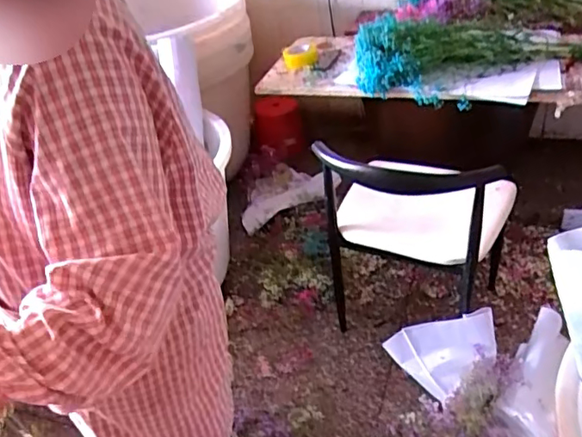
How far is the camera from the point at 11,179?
0.592m

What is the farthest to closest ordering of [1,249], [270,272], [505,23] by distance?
[505,23]
[270,272]
[1,249]

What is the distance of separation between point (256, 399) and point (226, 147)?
2.603ft

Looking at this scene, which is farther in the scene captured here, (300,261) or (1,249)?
(300,261)

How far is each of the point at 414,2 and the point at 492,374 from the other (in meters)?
1.682

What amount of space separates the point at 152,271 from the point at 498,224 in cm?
115.1

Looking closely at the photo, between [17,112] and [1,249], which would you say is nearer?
[17,112]

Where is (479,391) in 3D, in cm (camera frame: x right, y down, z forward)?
(50.2, 46.1, 146.0)

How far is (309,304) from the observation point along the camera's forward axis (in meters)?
1.945

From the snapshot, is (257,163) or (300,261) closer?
(300,261)

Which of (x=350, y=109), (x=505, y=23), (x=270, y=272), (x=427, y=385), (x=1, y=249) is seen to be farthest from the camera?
(x=350, y=109)

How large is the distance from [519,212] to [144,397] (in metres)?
1.975

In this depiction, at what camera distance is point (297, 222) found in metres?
2.162

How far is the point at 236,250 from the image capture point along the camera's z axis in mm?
2278

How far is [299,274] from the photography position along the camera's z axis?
1.948 metres

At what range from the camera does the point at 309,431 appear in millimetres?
1556

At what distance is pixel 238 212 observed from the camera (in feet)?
7.686

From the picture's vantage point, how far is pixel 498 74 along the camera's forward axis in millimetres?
1852

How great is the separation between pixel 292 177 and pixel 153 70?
189.7 cm

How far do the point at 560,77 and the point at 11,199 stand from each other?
1.714 m

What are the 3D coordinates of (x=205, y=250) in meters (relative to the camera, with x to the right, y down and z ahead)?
(-0.128, 0.048, 0.822)

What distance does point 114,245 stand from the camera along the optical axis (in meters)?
0.587

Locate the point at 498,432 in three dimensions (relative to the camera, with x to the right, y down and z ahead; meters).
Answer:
(0.525, 0.542, 1.394)
